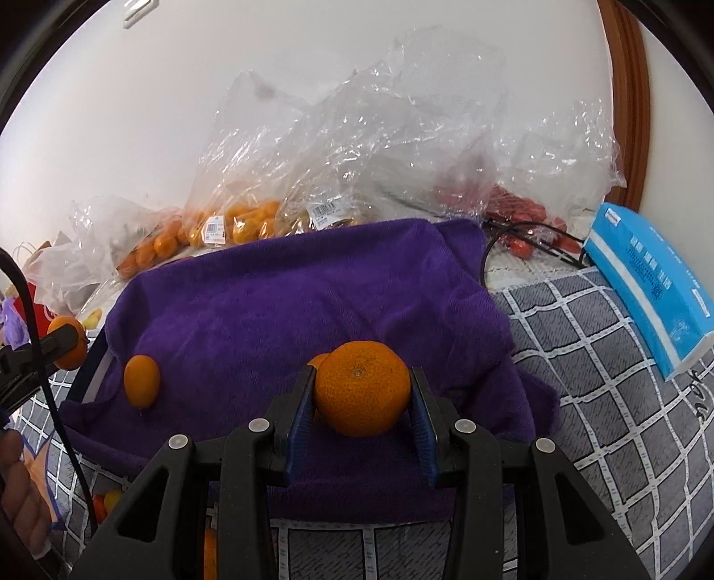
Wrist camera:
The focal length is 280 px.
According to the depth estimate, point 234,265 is 0.244 meters from the camera.
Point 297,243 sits 0.238 meters from the camera.
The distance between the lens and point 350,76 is 0.270 meters.
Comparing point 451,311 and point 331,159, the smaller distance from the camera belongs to point 451,311.
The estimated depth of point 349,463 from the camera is 0.119 meters.
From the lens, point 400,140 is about 0.210 meters away.
